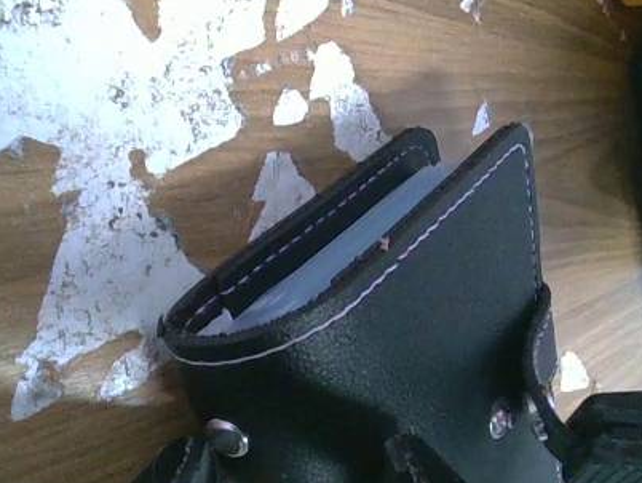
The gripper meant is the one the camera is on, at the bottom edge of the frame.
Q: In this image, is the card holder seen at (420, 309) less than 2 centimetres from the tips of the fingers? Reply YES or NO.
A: NO
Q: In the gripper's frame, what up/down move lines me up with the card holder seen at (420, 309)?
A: 2.2 centimetres up
